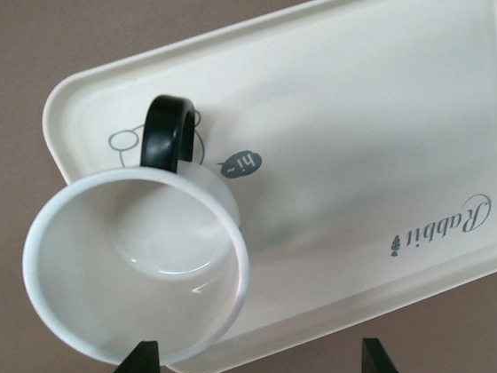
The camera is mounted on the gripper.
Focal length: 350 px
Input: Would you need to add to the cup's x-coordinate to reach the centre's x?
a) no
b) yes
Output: b)
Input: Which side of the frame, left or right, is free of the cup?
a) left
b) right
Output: b)
